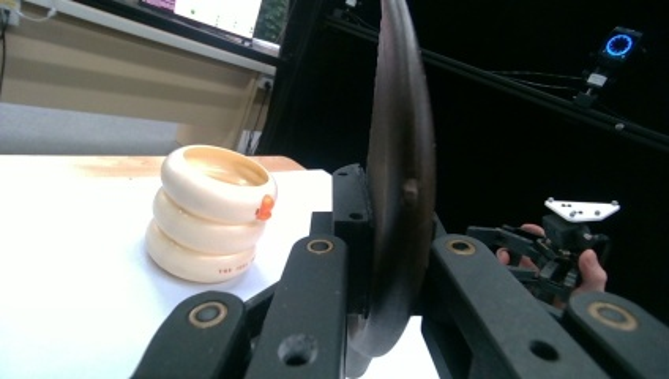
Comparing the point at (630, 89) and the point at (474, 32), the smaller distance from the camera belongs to the point at (630, 89).
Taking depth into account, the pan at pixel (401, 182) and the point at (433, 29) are 1.400 meters apart.
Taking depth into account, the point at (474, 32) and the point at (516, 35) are 0.140 meters apart.
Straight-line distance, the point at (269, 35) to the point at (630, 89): 1.858 meters.
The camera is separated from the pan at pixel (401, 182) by 0.066 meters.
